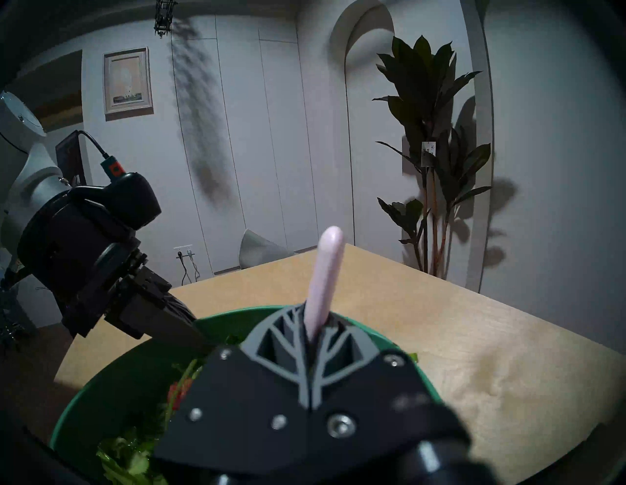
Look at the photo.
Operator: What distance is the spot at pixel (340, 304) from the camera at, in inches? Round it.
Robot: 14 in from the camera.
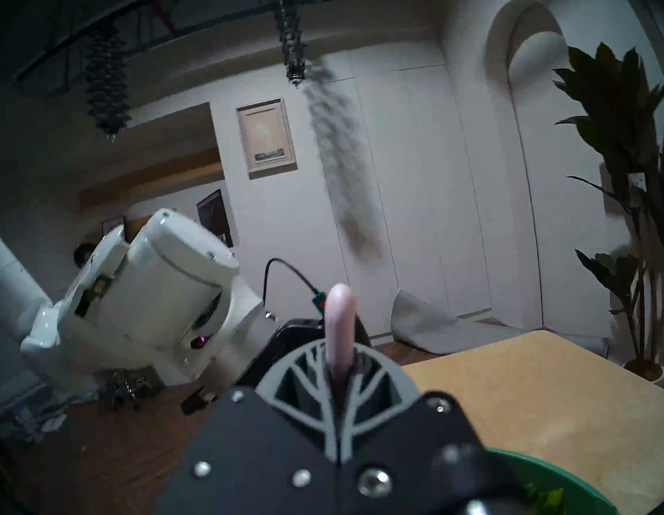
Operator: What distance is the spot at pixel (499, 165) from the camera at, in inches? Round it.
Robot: 76 in from the camera.
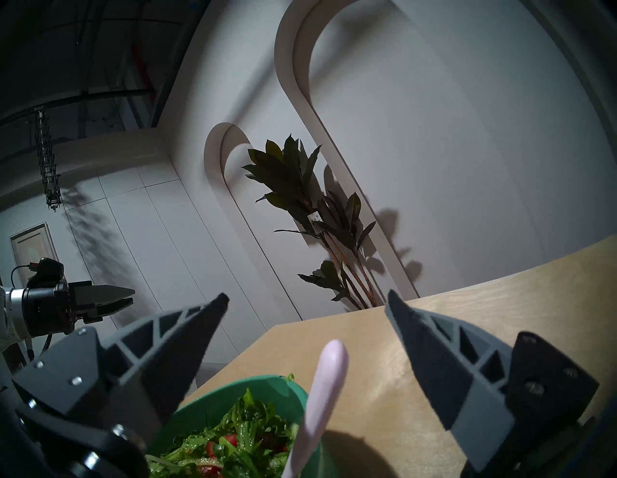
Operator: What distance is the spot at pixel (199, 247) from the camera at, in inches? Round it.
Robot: 95 in from the camera.
